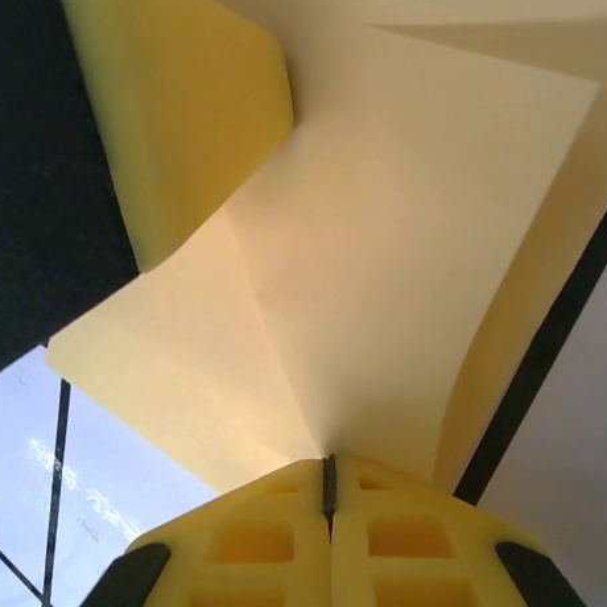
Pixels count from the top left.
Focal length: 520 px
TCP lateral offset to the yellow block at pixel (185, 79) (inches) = left 0.7
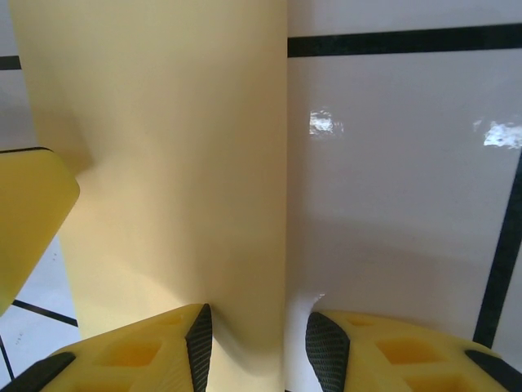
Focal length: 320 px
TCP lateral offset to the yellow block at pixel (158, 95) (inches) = left 1.0
